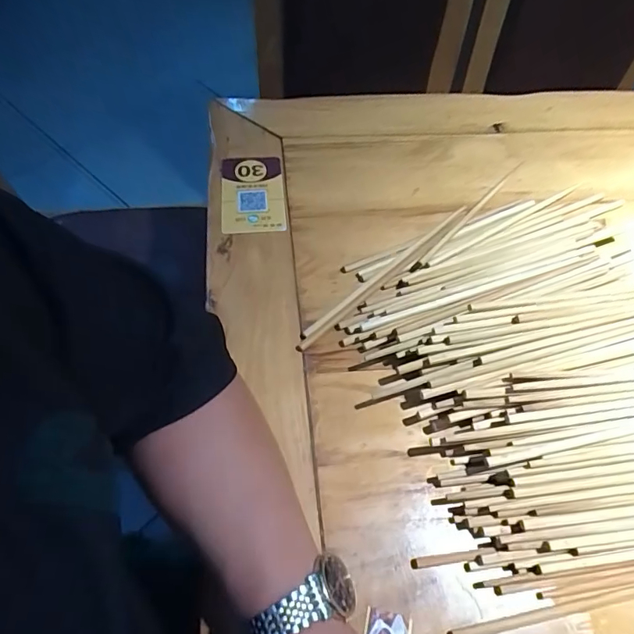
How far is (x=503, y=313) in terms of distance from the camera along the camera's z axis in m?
0.413

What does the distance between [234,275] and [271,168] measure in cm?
15.8

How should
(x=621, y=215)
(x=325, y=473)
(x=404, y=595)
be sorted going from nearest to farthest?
(x=404, y=595)
(x=325, y=473)
(x=621, y=215)

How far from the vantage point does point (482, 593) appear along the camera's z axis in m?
0.330

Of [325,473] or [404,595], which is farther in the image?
[325,473]

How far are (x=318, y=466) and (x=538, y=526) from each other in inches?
6.55

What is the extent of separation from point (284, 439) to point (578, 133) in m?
0.565

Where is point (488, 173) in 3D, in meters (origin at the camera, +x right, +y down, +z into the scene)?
(0.209, -0.174, 0.565)

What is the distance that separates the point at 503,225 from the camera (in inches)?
20.12

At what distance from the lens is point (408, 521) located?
356 millimetres

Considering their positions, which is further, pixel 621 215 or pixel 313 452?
pixel 621 215

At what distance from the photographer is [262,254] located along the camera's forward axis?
482mm

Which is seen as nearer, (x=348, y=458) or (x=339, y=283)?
(x=348, y=458)

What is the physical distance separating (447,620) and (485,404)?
155 millimetres

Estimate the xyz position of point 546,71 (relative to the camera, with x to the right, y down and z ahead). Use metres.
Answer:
(0.550, -0.587, 1.110)

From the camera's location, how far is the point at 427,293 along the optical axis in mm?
445

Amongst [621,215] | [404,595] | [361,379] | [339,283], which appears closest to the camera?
[404,595]

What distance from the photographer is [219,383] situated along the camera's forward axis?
33.9cm

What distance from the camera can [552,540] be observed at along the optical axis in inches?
13.12

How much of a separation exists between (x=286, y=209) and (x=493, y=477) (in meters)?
0.333

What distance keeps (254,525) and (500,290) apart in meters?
0.302

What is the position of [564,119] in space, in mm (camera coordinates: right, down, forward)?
(335, -267, 629)

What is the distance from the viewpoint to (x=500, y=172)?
0.569 metres
